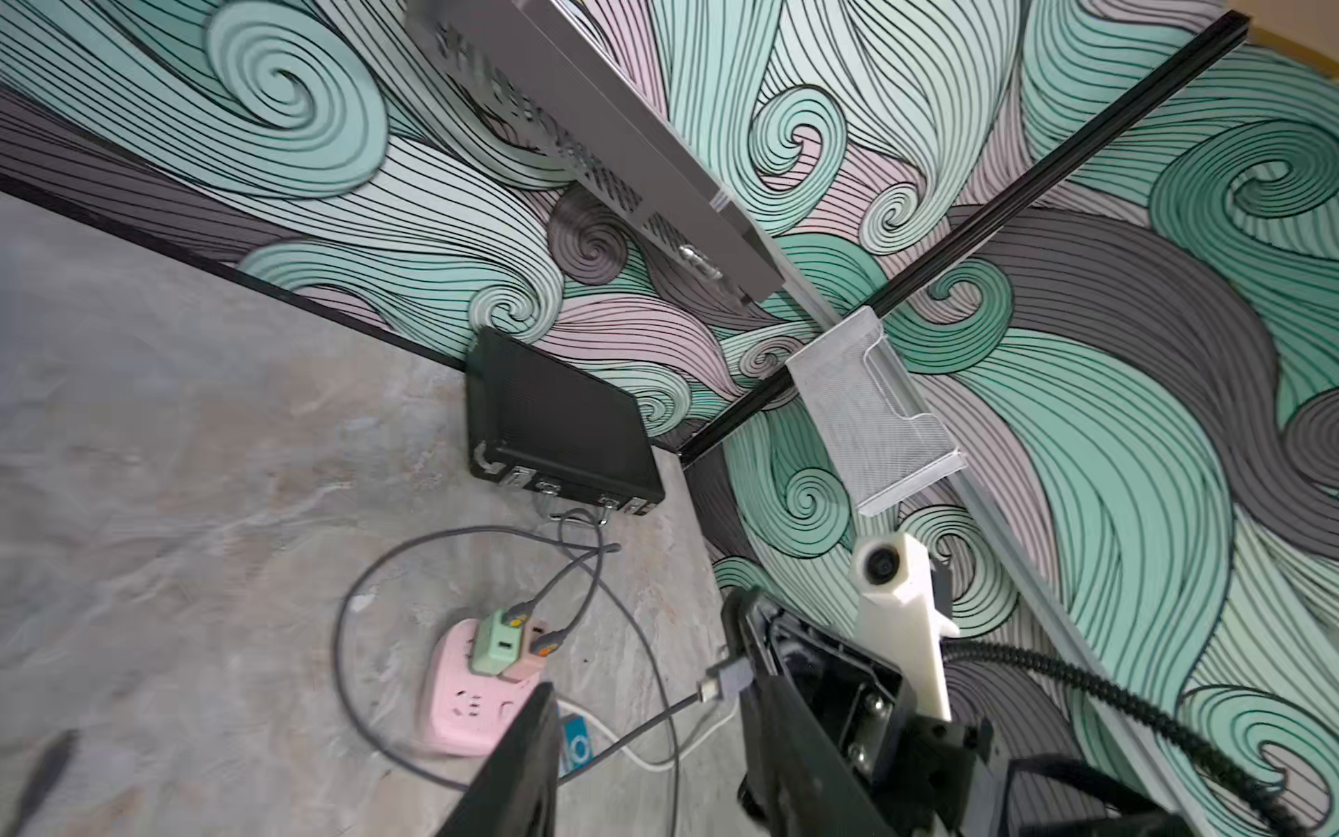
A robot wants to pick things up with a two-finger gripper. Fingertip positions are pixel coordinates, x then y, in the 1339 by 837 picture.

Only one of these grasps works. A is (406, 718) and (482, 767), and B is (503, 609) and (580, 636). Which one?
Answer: B

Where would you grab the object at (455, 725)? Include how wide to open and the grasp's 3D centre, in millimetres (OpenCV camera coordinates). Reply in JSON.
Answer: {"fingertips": [[497, 603], [556, 605]], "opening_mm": 58, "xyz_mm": [-114, 143, 406]}

